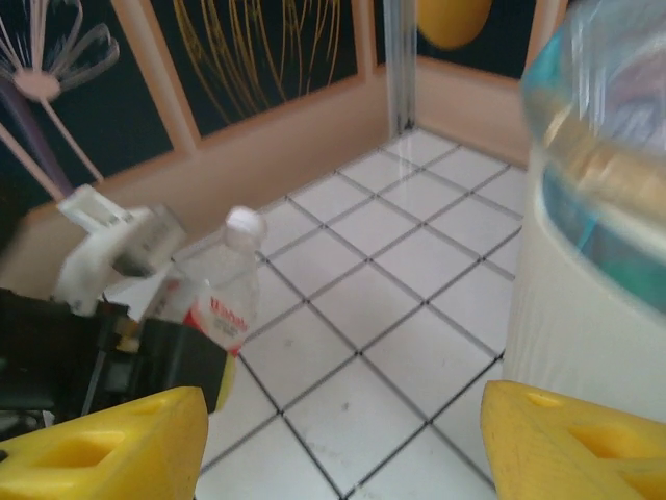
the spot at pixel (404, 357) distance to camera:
42.5 cm.
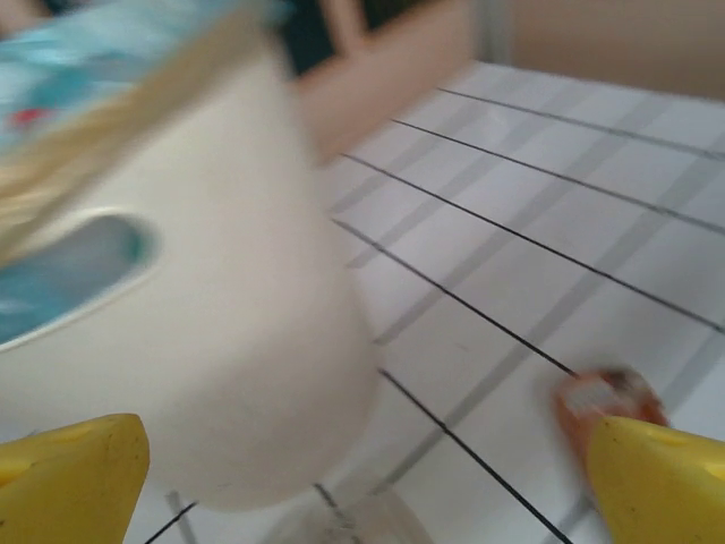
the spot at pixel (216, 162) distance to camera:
17.7 cm.
